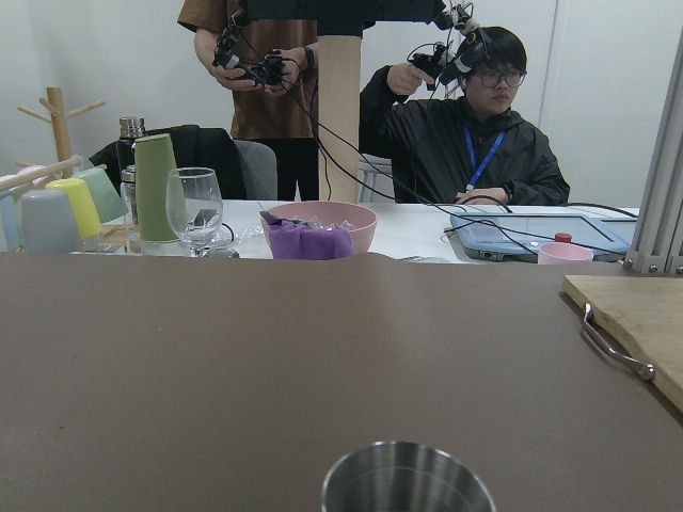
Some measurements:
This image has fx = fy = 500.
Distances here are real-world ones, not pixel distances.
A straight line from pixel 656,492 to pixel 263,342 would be 11.8 inches long.
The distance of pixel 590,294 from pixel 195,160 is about 44.0 inches.
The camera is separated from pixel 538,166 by 60.9 inches.
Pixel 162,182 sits 27.8 inches from the camera.
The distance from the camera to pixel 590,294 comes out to 19.6 inches.
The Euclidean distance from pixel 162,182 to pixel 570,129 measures 88.1 inches.
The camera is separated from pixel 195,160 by 53.4 inches.
